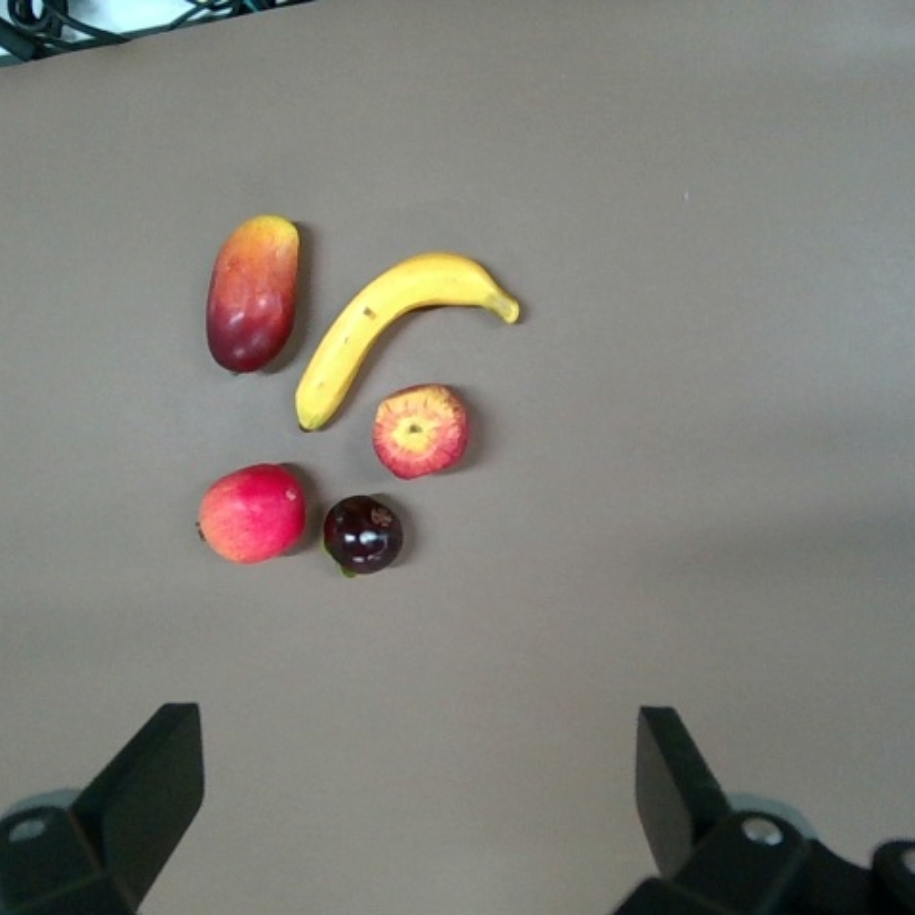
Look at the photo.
The real width of the rosy red fruit at (254,513) is roughly 8 centimeters.
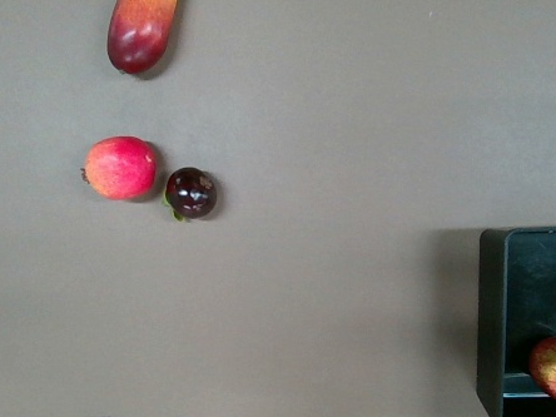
The real width of the pink-red fruit at (120,168) is roughly 8 centimeters.
